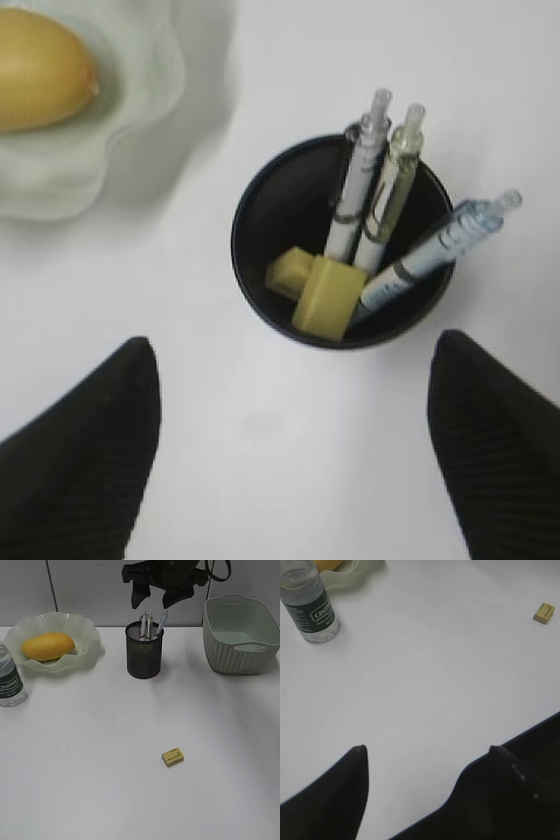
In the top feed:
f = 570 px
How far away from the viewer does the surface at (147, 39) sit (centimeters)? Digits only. 33.8
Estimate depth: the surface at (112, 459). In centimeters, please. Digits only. 9.7
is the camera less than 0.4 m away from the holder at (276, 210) yes
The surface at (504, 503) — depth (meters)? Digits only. 0.086
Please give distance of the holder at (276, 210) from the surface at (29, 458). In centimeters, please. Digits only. 17.8
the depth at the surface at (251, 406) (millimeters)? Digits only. 312
